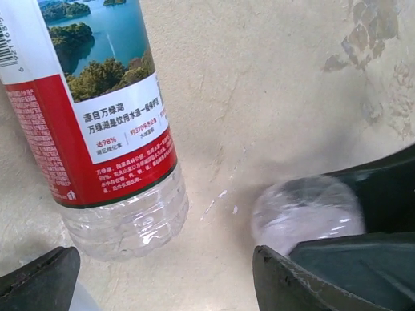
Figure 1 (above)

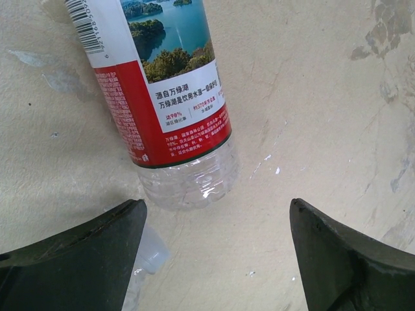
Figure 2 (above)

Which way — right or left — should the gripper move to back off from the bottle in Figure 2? right
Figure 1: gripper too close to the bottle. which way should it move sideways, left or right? right
